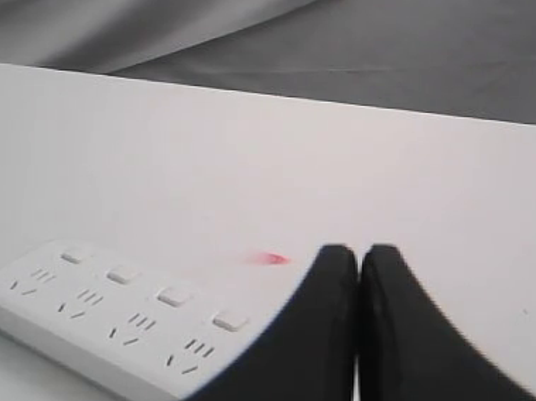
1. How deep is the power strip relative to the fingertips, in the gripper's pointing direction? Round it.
About 22 centimetres, forward only.
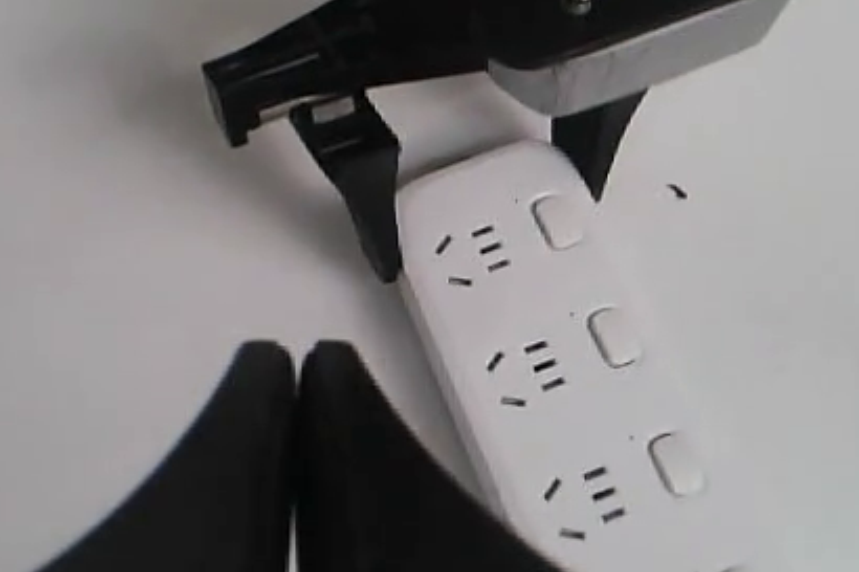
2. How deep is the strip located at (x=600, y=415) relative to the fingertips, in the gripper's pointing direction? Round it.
About 18 centimetres, forward only.
